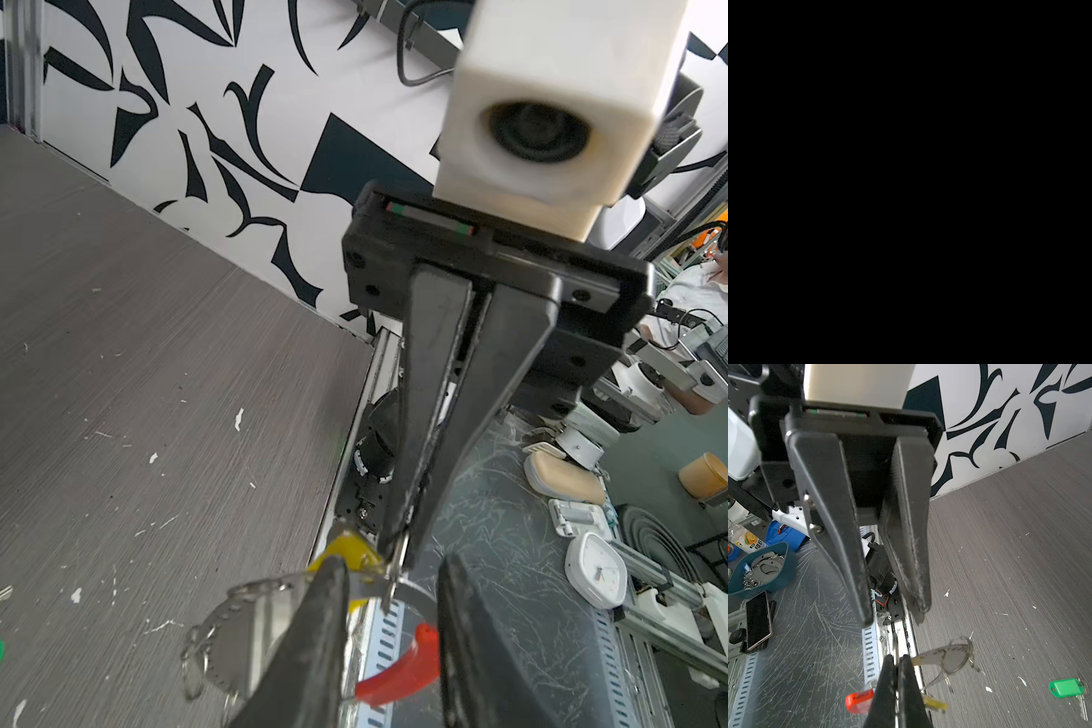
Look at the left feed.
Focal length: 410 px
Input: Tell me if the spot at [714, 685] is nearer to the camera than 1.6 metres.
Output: yes
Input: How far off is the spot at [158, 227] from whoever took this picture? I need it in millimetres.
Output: 729 millimetres
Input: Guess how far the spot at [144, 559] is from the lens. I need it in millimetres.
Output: 425 millimetres
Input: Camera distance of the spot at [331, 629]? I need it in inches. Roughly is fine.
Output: 3 inches
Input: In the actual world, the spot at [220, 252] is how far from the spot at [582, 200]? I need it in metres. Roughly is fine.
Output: 0.85 metres
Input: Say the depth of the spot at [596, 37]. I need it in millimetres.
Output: 53 millimetres
